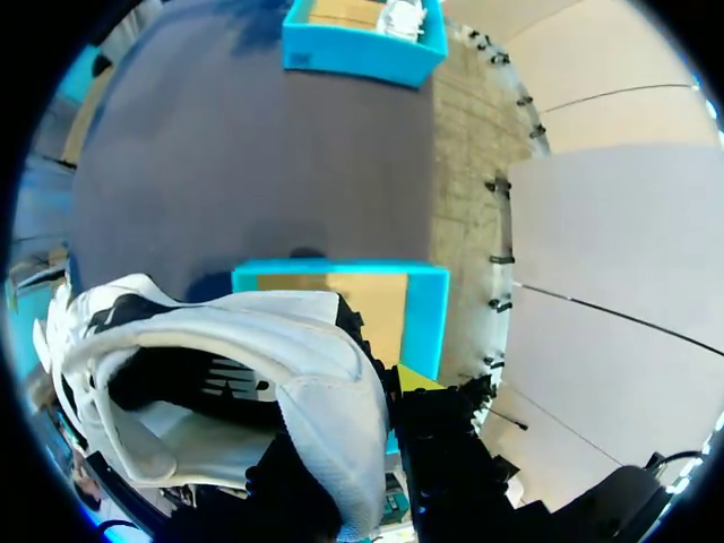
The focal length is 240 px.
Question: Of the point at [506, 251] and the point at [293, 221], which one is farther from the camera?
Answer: The point at [506, 251]

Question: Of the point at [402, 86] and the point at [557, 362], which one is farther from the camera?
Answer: The point at [557, 362]

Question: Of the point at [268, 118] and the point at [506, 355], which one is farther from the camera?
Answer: The point at [506, 355]

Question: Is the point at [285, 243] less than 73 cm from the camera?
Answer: Yep

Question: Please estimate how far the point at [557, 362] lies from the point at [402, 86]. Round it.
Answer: Approximately 157 cm

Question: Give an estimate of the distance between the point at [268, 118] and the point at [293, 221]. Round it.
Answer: Approximately 22 cm

